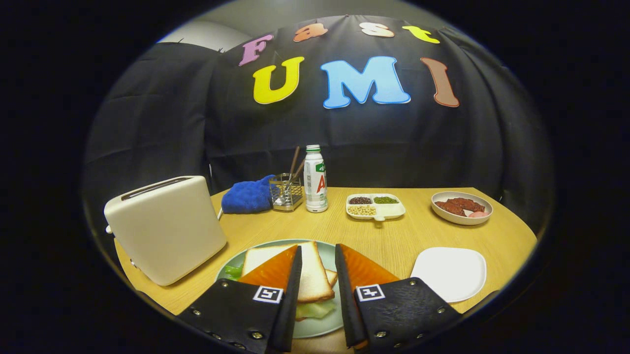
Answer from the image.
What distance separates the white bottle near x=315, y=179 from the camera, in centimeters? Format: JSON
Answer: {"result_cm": 43.1}
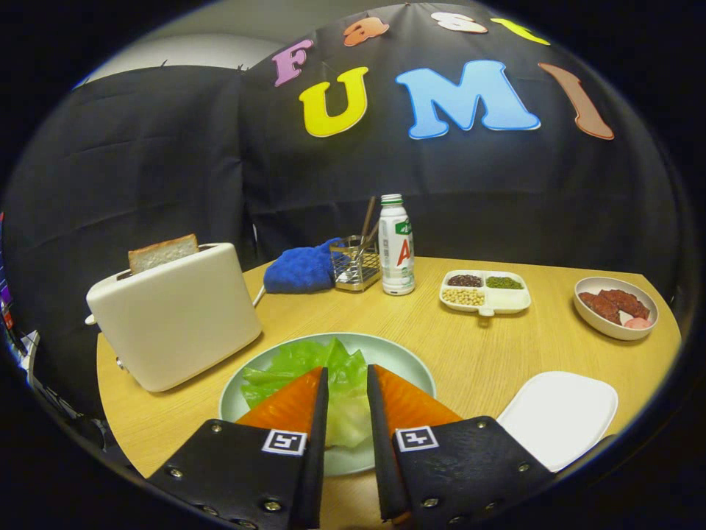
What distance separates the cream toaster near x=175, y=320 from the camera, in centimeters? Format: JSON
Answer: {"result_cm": 21.5}
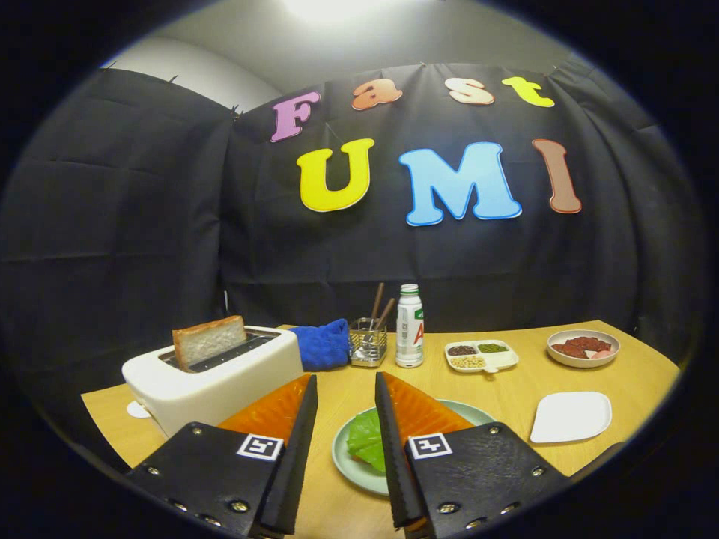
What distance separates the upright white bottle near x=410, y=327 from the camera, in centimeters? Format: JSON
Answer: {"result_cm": 49.7}
